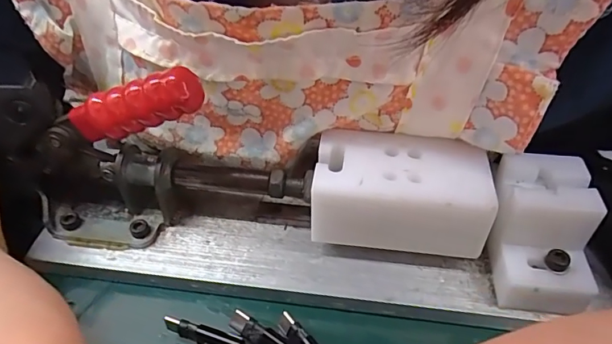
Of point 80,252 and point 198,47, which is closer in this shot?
point 198,47

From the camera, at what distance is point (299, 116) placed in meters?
0.199

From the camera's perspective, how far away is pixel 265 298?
19.9 cm

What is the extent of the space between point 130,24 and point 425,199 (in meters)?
0.149

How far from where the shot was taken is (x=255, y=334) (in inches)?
6.96

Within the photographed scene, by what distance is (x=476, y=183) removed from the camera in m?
0.182

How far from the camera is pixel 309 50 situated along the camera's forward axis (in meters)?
0.173

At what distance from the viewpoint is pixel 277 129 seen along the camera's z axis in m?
0.207

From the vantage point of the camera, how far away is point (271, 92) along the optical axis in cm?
19.8

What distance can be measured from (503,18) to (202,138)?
0.457 ft

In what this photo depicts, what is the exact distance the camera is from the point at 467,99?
172 mm

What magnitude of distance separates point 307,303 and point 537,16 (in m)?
0.142

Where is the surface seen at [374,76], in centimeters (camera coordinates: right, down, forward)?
(2.7, -3.8, 17.5)

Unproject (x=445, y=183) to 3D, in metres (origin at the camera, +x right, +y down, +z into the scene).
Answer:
(0.057, 0.005, 0.183)

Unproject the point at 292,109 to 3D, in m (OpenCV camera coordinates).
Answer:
(-0.006, -0.028, 0.200)

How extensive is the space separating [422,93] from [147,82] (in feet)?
0.360

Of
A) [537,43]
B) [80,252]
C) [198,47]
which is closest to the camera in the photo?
[537,43]

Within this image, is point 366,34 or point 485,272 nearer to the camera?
point 366,34

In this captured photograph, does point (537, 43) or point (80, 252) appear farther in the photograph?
point (80, 252)

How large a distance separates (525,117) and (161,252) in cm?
16.4

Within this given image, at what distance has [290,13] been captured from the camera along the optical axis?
0.528ft

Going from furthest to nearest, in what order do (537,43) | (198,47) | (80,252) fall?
(80,252) → (198,47) → (537,43)
